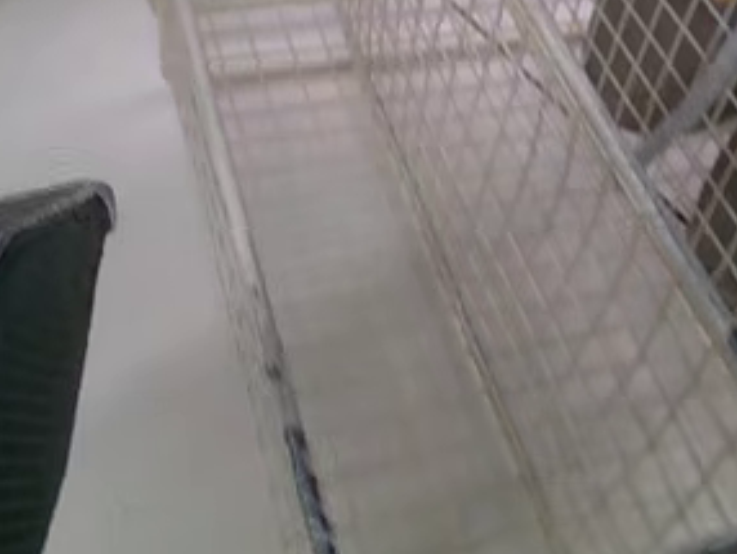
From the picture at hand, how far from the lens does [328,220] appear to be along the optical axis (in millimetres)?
317

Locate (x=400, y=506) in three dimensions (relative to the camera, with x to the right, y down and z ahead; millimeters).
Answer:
(8, 58, 263)

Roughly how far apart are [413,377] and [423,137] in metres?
0.092

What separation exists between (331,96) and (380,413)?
0.123 meters

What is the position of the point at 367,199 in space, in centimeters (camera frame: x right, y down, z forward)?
(-0.1, -2.5, 32.2)

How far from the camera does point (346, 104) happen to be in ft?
1.133

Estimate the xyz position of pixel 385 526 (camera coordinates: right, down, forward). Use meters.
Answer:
(0.004, 0.063, 0.260)

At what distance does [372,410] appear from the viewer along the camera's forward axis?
278 mm

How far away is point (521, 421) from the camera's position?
276 millimetres

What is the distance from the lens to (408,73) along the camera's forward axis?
0.353m

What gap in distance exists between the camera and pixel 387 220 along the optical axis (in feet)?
1.041

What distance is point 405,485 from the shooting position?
266mm

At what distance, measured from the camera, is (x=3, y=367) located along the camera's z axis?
0.240 ft

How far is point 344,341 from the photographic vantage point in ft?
0.956
